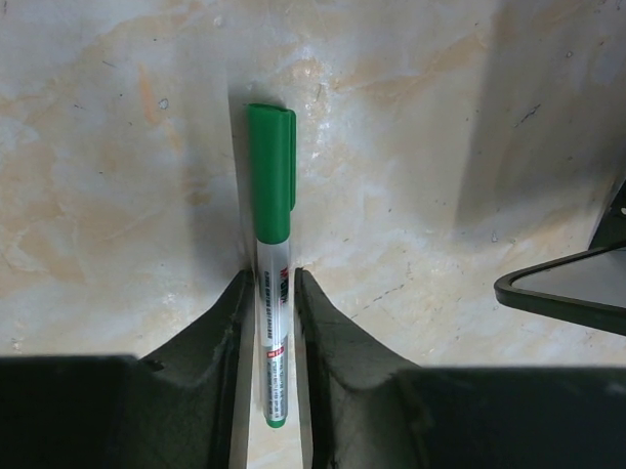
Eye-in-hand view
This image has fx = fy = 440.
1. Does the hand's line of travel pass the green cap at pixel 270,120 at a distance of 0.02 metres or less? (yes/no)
No.
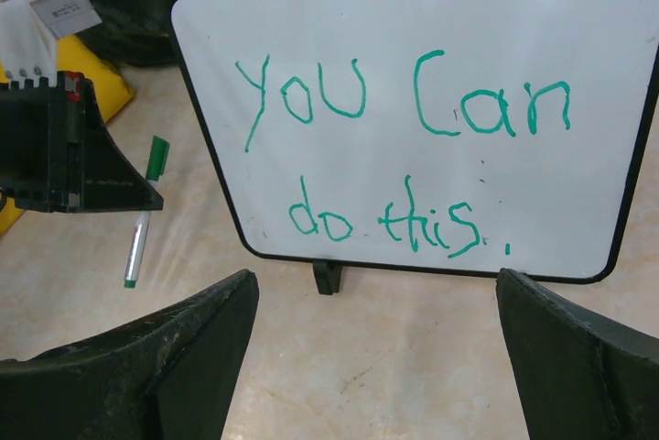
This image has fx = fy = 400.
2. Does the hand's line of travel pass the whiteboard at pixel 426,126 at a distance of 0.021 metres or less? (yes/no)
No.
